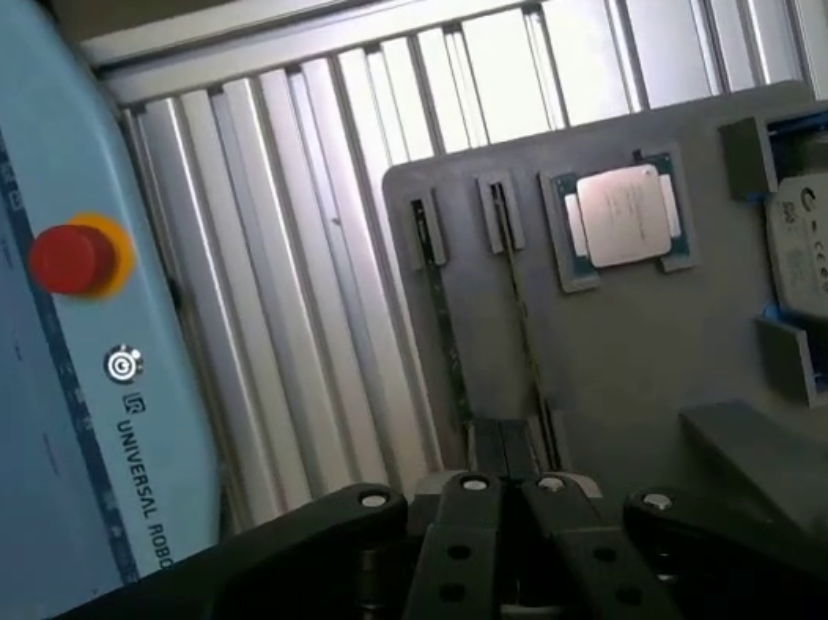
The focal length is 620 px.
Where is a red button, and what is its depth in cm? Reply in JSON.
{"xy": [71, 258], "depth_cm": 24.7}
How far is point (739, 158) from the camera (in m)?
0.276
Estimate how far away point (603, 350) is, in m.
0.298
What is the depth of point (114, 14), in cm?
115.0
